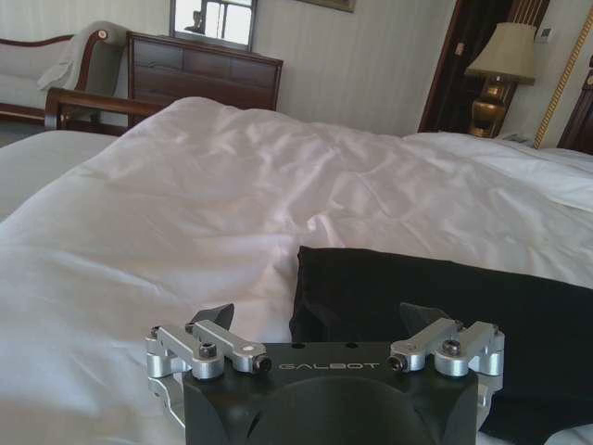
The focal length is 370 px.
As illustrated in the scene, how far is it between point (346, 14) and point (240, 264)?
3.520 m

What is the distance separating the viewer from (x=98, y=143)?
132.1 centimetres

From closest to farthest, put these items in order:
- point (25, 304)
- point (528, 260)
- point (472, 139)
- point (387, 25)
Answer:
1. point (25, 304)
2. point (528, 260)
3. point (472, 139)
4. point (387, 25)

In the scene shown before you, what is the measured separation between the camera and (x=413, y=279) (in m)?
0.352

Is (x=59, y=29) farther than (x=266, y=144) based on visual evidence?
Yes

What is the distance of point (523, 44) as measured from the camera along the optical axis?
2.206 meters

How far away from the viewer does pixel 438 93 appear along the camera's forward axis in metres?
3.536

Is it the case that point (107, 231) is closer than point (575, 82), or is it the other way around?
point (107, 231)

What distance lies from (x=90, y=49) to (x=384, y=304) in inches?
111.40

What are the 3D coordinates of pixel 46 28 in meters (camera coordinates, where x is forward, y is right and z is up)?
(2.902, -2.015, 1.596)

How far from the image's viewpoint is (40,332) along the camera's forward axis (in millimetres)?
205

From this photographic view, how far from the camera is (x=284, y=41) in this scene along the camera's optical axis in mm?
3255

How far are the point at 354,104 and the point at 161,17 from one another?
186.3 centimetres

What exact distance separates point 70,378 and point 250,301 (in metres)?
0.140

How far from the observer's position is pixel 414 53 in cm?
348.4

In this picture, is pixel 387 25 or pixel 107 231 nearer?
pixel 107 231

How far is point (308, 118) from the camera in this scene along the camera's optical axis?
3568mm

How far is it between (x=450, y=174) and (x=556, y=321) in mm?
690

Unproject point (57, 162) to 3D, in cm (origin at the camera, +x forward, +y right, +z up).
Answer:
(105.8, -70.2, 18.9)

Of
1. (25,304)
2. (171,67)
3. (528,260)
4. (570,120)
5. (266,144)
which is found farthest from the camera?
(171,67)

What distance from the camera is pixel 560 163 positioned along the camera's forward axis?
43.39 inches

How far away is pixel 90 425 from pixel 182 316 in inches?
3.73

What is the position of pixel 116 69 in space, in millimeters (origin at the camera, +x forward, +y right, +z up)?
(2859, -1436, 1250)
